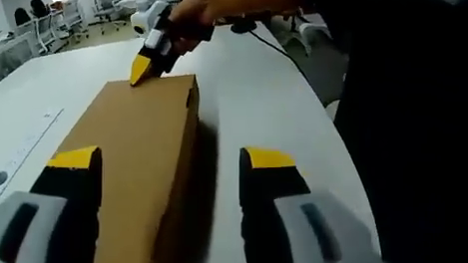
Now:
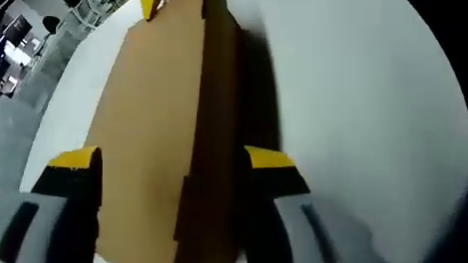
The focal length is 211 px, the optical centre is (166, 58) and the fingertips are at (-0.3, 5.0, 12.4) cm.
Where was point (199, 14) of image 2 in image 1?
[184, 102]
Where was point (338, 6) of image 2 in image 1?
[280, 124]
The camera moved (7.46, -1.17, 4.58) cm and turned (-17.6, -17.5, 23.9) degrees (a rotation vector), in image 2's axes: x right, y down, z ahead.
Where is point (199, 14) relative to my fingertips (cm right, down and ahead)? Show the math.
In image 1: (184, 102)
Lens distortion: small
With the camera's turn undone = (184, 102) rotated by (17.6, 17.5, -23.9) degrees = (255, 13)
Disparity in x = 255 - 199 = 56 px
Pixels from centre = 255 - 166 = 89 px
Depth = (focal length * move right - pixels from centre * move ahead) / disparity = (211 * 7.46 - 89 * 4.58) / 56 = (1574.06 - 407.62) / 56 = 1166.44 / 56 = 20.8 cm
Right of the camera = (x - centre x) * depth / focal length = (199 - 166) * 20.8 / 211 = 3.3 cm
Down from the camera = (y - centre y) * depth / focal length = (14 - 58) * 20.8 / 211 = -4.3 cm
From the fingertips = (right, down, depth) - fingertips = (3.3, -4.3, 20.8) - (-0.3, 5.0, 12.4) = (3.6, -9.3, 8.4) cm
Would the fingertips close on that exact spot? no
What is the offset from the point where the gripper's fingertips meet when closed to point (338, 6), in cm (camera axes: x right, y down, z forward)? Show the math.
In image 1: (280, 124)
Lens distortion: too large to triangulate
Depth by eye: about 18.3 cm
Right of the camera: about 20.6 cm
Down from the camera: about -6.2 cm
From the fingertips = (right, down, depth) - fingertips = (20.6, -6.2, 18.3) - (-0.3, 5.0, 12.4) = (20.9, -11.2, 5.9) cm
Would the fingertips close on that exact spot? no
